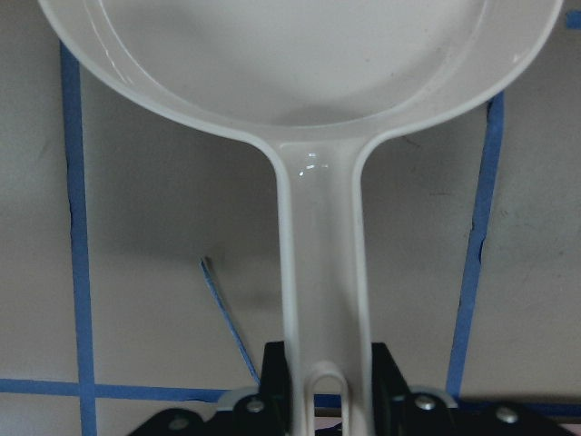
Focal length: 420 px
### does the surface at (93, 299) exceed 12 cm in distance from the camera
yes

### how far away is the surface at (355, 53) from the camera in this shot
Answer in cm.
20.2 cm

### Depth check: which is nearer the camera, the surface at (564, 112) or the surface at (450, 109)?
the surface at (450, 109)

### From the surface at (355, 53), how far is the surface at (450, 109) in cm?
5.7 cm

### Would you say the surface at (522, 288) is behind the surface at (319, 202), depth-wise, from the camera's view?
yes

